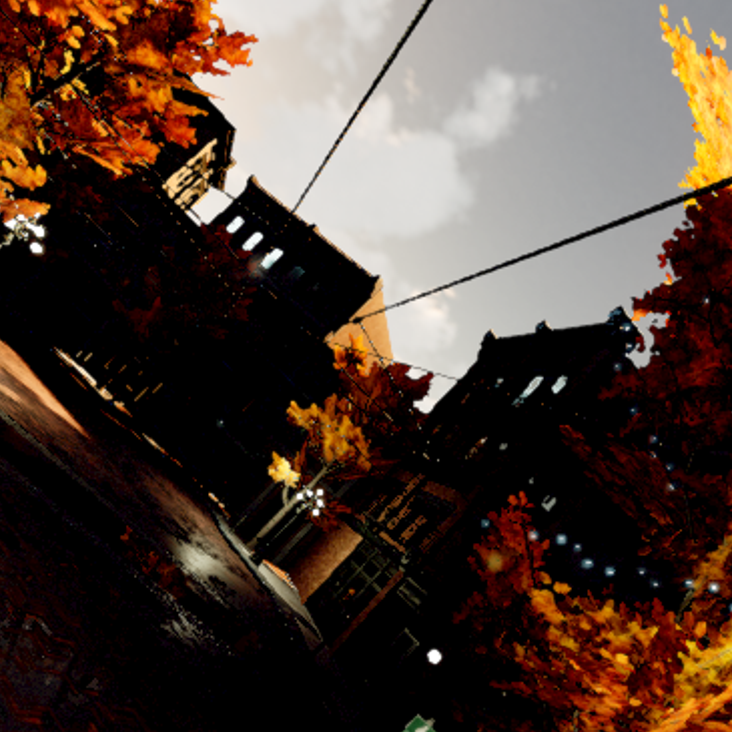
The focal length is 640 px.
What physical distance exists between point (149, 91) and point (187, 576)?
36.5 feet

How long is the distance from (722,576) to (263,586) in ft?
58.1

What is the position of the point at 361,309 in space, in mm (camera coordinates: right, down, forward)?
(-124, -2798, 36039)

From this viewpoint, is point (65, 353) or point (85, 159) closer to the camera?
point (85, 159)

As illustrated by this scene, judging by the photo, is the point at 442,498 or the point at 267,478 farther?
the point at 267,478

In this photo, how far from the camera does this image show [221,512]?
29774 mm

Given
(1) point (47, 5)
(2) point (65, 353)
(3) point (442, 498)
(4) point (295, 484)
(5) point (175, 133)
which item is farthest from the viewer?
(2) point (65, 353)

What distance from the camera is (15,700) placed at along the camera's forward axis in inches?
226

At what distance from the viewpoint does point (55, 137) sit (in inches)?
595

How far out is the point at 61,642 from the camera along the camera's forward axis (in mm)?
7371

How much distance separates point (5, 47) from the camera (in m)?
14.2

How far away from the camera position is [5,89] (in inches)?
612

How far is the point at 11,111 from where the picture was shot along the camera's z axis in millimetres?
14444

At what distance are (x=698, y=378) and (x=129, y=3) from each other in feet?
45.5

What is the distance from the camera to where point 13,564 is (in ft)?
27.0

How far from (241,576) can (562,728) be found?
1549 centimetres

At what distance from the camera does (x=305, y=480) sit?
2841 cm

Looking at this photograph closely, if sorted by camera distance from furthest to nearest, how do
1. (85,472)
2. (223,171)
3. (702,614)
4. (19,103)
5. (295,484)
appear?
1. (223,171)
2. (295,484)
3. (85,472)
4. (19,103)
5. (702,614)

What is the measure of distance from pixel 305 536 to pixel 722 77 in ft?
84.8

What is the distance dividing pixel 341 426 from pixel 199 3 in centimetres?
1515

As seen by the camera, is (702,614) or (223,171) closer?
(702,614)

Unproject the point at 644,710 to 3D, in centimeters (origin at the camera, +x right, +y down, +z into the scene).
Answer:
(271, 337, 577)

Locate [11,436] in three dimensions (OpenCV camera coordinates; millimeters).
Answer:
(-7210, 1546, 13346)
